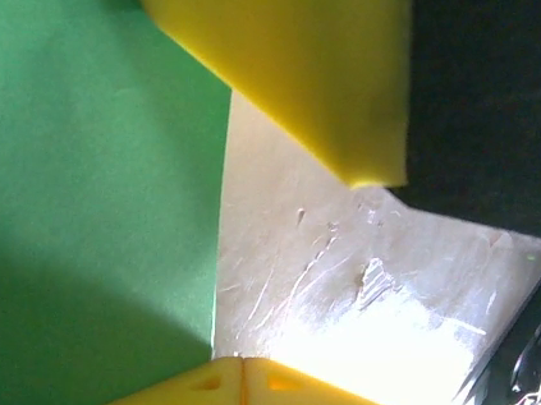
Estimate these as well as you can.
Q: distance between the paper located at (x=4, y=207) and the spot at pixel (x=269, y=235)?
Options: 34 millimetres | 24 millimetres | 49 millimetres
49 millimetres
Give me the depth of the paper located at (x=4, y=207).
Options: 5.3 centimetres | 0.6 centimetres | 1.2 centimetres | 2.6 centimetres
5.3 centimetres
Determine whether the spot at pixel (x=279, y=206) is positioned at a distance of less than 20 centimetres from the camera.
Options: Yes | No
Yes
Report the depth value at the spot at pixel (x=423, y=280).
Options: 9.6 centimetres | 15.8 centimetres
15.8 centimetres
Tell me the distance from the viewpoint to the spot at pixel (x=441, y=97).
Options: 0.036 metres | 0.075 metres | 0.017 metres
0.036 metres
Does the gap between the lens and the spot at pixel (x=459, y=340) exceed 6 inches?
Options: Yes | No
Yes
